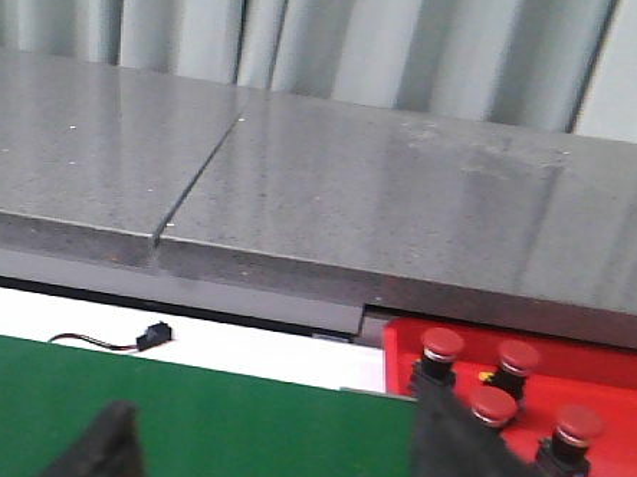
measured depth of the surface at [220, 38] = 49.8 inches
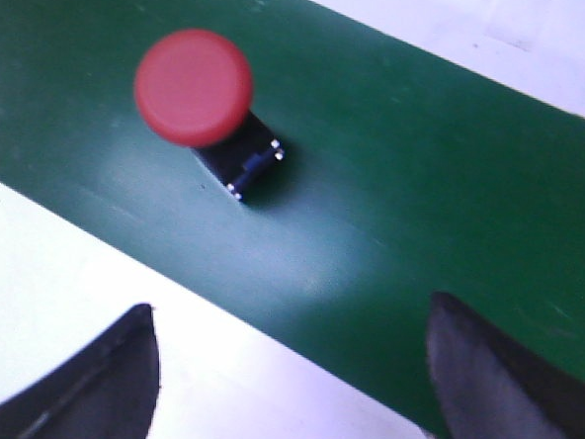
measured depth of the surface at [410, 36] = 11.9 inches
